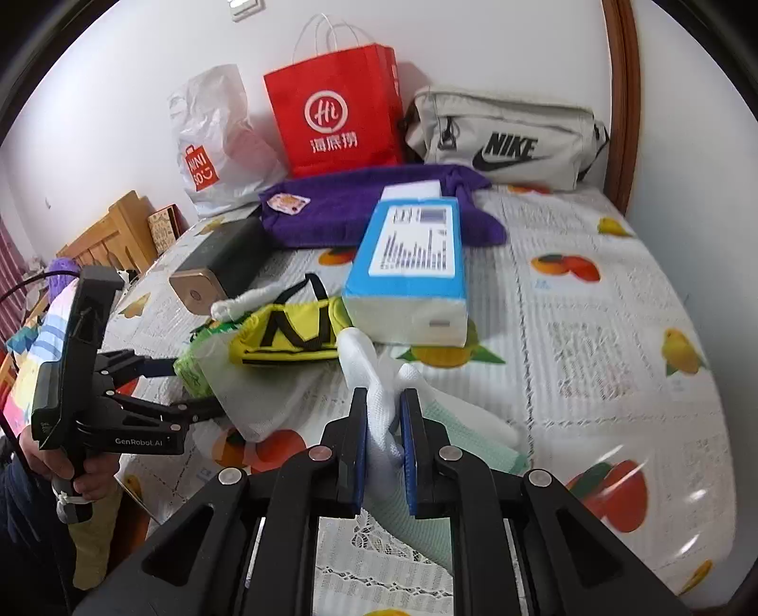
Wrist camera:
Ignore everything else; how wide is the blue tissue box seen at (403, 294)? The blue tissue box seen at (403, 294) is approximately 8.5 cm in width.
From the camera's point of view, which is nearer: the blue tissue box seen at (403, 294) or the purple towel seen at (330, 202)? In the comparison between the blue tissue box seen at (403, 294) and the purple towel seen at (330, 202), the closer to the camera is the blue tissue box.
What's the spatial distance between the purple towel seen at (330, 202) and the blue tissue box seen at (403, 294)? The straight-line distance between the purple towel seen at (330, 202) and the blue tissue box seen at (403, 294) is 34.2 cm.
